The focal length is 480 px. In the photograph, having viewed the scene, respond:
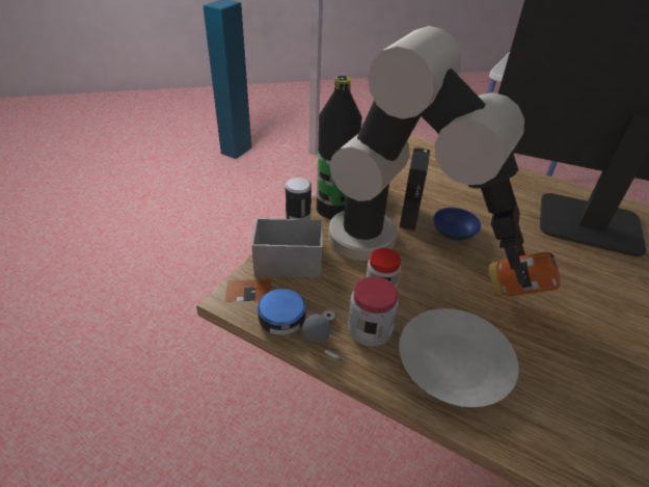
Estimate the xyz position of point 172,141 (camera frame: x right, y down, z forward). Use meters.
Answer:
(-0.802, -0.538, 2.527)

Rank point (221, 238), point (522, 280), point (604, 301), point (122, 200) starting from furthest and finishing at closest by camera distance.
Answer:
point (122, 200), point (221, 238), point (604, 301), point (522, 280)

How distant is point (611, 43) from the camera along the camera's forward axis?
0.873 meters

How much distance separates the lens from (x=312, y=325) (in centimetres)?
80.0

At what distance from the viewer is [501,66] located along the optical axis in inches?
88.85

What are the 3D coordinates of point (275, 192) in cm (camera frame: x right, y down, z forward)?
(-22.6, -23.6, 221.4)

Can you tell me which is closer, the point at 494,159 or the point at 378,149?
the point at 494,159

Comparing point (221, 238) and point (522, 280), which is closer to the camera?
point (522, 280)

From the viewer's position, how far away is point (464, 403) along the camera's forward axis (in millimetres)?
727

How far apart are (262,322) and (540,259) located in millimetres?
496

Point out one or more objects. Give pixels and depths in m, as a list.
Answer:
- box [414, 188]: 0.999 m
- jar [373, 310]: 0.766 m
- can [298, 198]: 0.948 m

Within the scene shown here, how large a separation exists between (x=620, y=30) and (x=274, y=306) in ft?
2.603

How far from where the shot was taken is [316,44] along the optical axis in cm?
210.4

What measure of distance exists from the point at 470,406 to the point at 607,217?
0.605 meters

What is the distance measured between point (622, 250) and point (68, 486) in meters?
1.441

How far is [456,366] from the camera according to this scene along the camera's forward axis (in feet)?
2.619

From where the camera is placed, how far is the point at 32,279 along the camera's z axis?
1749mm

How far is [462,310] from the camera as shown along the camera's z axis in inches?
33.97
